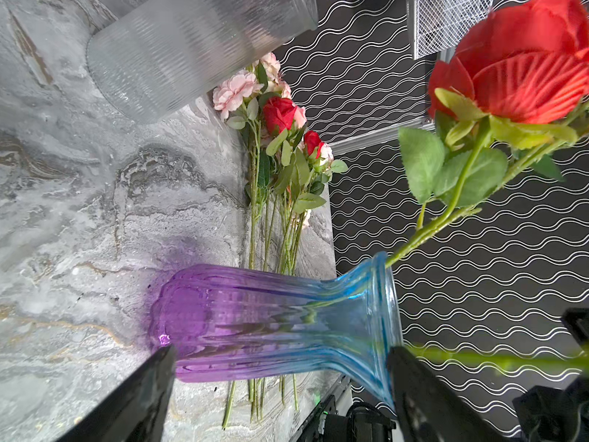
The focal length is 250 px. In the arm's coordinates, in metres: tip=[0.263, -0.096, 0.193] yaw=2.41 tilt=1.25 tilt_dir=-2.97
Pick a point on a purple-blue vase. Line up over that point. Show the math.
Purple-blue vase: pixel (227, 338)
Where the gripper would land: (48, 333)
Gap right in the image ≈ 0.084 m
Gap up in the image ≈ -0.007 m
Image right, in the arm's axes = (cos(yaw), sin(yaw)) = (cos(2.41), sin(2.41)) = (-0.744, 0.668)
Image up, in the arm's axes = (-sin(yaw), cos(yaw)) = (-0.668, -0.744)
Move = gap right * image right + gap up * image up = 0.084 * (-0.744, 0.668) + (-0.007) * (-0.668, -0.744) = (-0.058, 0.061) m
Goal = tip + move = (0.263, -0.096) + (-0.058, 0.061) = (0.205, -0.035) m
Length of the move = sqrt((-0.058)^2 + 0.061^2) = 0.084 m
Lined up to begin with (within 0.02 m)? 0.084 >= 0.02, so no
